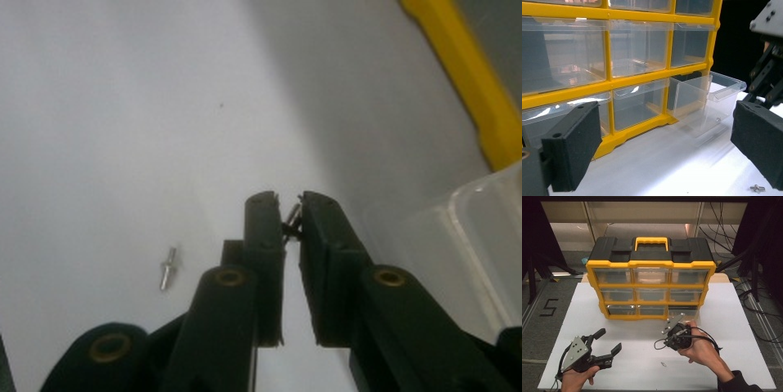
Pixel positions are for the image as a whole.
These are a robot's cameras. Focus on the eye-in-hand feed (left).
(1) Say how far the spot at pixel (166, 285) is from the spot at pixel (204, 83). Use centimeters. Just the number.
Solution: 11.2
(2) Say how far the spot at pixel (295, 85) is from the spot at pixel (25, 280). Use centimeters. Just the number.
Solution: 17.6
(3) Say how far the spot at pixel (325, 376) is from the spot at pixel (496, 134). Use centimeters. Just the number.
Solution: 15.3
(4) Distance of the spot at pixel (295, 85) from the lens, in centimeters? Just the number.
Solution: 20.6
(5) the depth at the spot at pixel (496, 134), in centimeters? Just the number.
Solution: 18.7
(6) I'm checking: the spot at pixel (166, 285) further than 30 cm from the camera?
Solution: No.
